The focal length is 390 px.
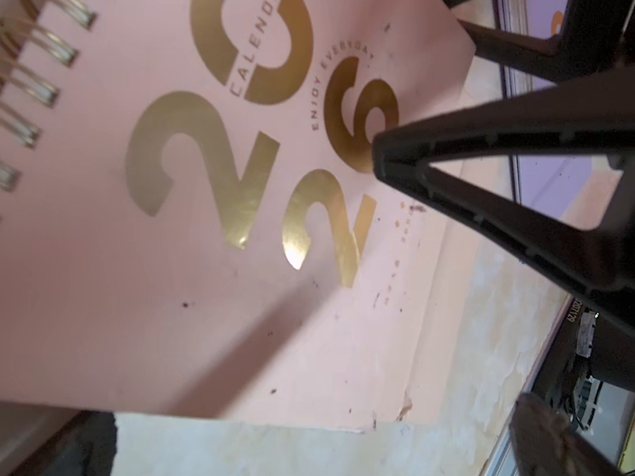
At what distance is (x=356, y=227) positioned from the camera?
138 millimetres

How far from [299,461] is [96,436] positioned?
8.5 centimetres

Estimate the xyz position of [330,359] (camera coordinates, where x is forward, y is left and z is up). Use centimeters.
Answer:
(14.0, -0.4, -3.8)

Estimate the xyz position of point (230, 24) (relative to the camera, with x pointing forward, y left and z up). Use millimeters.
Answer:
(90, 21, 49)

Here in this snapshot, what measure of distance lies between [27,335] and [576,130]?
0.12 metres

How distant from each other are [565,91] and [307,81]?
63 mm

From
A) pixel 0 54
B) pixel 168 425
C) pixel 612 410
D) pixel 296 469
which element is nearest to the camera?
pixel 0 54

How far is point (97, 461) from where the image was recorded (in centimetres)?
9.3

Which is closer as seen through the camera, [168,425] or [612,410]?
[168,425]

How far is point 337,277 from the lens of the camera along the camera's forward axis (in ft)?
0.45

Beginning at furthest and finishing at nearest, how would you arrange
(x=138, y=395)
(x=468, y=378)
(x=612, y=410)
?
1. (x=612, y=410)
2. (x=468, y=378)
3. (x=138, y=395)

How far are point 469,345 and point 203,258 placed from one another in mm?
188

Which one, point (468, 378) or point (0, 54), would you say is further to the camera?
point (468, 378)

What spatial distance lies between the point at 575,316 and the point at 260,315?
0.34m

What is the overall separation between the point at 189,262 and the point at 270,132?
38 mm

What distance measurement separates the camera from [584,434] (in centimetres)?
42.3

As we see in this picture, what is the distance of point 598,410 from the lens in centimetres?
44.7

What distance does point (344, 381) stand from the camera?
148 mm

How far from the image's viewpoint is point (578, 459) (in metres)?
0.08

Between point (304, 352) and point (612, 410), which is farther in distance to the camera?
point (612, 410)

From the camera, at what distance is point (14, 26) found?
74mm

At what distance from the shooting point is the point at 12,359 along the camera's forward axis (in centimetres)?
7.8

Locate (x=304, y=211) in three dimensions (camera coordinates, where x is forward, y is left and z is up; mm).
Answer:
(119, 4, 8)
